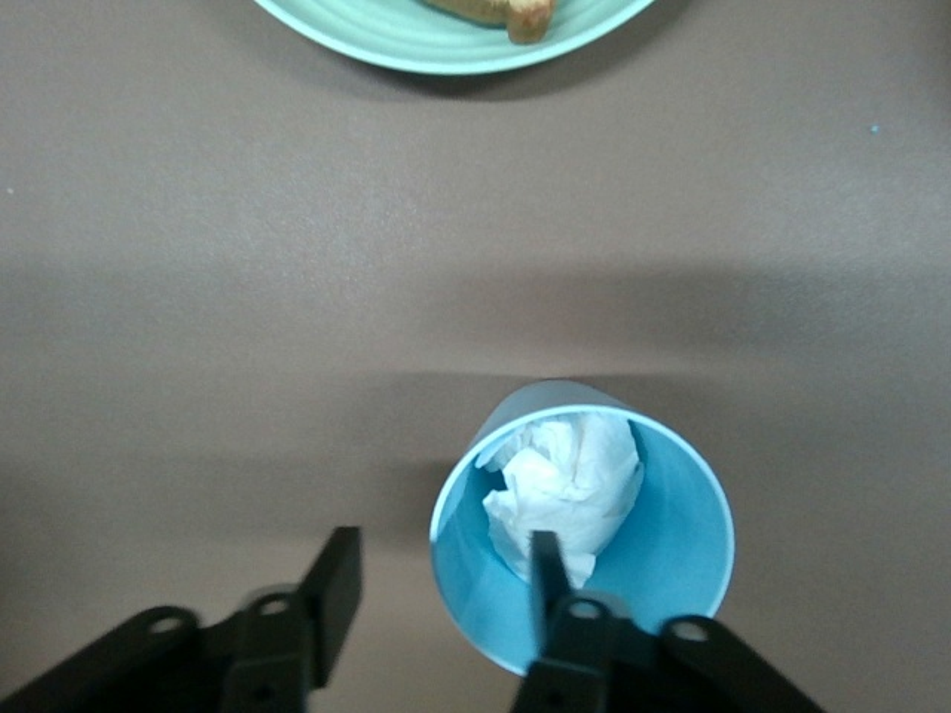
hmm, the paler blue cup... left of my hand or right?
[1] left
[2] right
2
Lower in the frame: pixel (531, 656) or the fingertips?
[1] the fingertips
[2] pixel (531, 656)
2
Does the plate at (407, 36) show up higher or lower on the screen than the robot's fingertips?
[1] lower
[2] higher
2
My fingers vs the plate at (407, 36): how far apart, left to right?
Left by 1.4 cm.
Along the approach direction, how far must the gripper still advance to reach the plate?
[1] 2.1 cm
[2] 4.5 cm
2
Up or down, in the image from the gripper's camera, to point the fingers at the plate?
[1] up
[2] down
1
